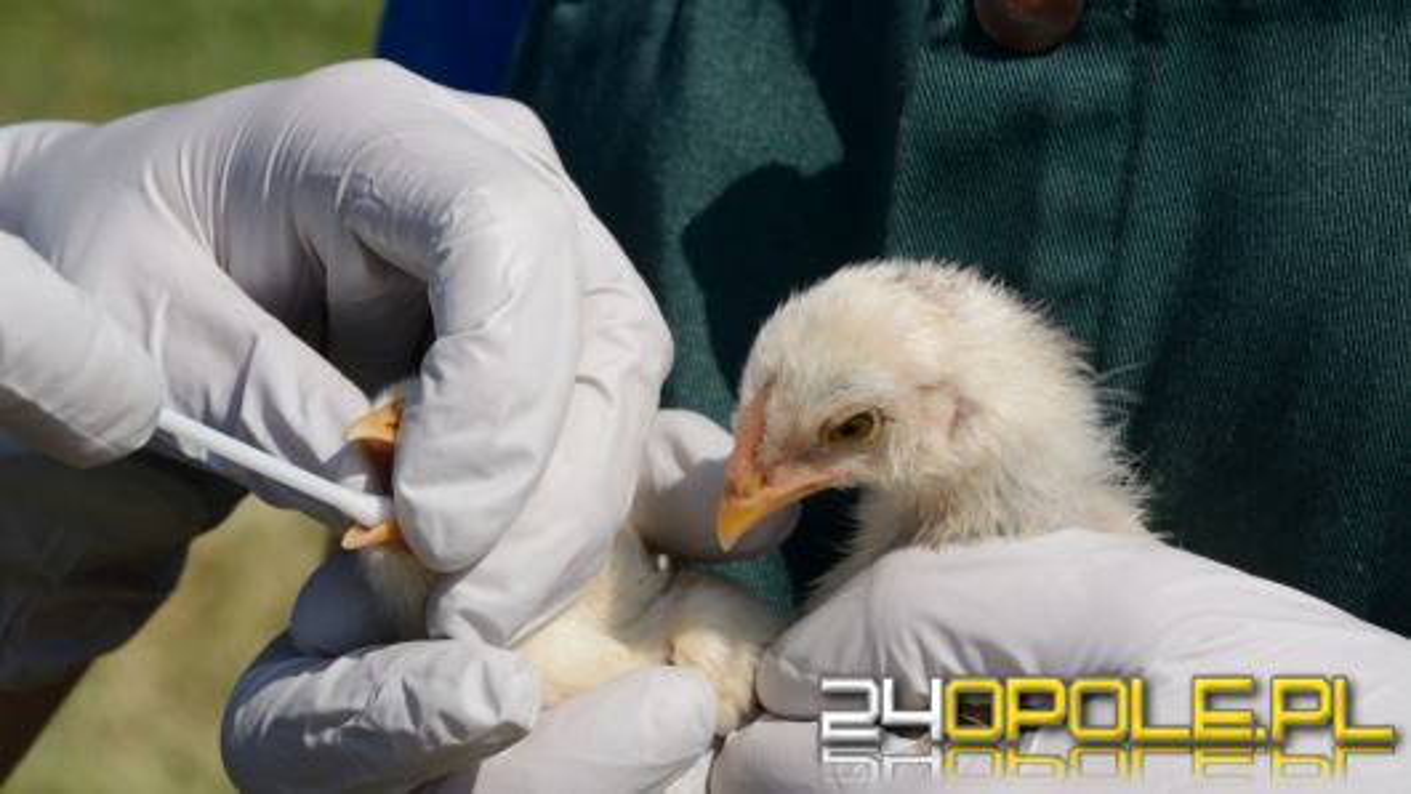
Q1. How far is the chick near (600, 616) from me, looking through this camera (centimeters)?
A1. 38.0 centimeters

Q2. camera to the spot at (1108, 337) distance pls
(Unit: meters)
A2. 0.373 meters

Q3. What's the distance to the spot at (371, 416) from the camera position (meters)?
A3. 0.362 meters

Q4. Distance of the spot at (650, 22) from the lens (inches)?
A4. 16.2 inches

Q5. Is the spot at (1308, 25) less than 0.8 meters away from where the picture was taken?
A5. yep

